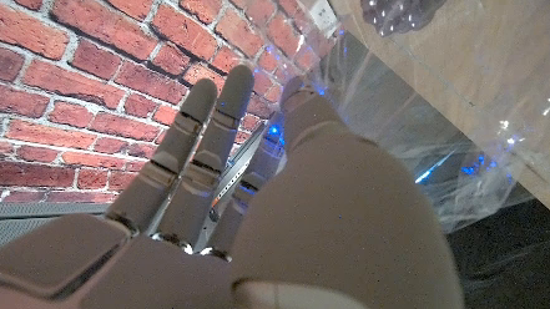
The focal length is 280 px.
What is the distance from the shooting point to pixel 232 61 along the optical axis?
0.78m

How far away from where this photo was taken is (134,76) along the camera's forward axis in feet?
1.99

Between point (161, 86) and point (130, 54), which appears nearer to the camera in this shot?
point (130, 54)

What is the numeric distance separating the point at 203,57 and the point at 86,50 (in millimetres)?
265

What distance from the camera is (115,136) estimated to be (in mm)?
690

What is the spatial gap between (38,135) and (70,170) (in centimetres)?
14.6

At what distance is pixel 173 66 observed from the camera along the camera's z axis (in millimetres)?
661

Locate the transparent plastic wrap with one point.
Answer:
(484, 104)

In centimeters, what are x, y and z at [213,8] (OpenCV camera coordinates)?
(-13.9, -29.2, 63.1)

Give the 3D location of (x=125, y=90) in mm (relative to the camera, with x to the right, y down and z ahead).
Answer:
(-346, -136, 617)

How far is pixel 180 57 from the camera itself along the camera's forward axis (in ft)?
2.15

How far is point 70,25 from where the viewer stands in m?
0.46

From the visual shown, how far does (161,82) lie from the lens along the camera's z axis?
0.67m

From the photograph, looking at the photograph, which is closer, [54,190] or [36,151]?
[36,151]

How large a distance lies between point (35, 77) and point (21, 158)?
0.22m

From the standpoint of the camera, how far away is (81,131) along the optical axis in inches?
24.34

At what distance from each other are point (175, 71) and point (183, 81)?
0.128 ft
